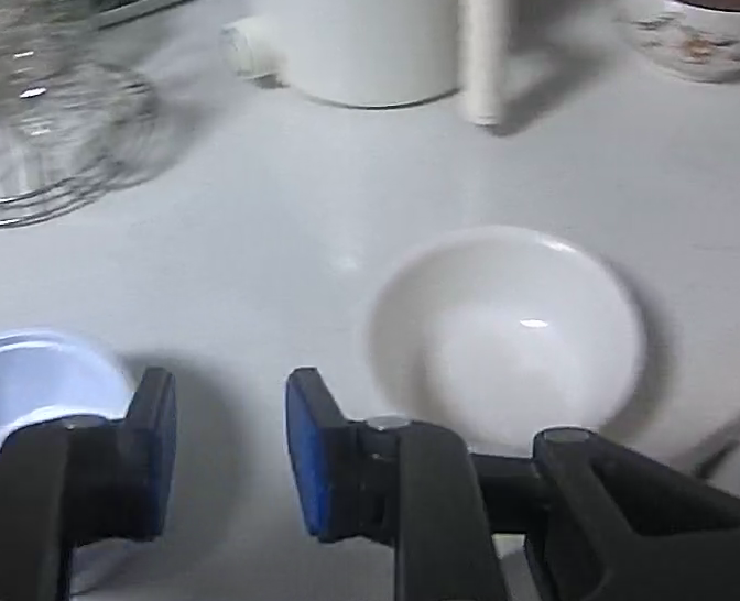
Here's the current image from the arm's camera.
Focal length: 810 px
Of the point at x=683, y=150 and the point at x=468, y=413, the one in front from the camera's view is the point at x=468, y=413.
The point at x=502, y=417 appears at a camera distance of 35.7 cm.
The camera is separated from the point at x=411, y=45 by 45.5 cm.
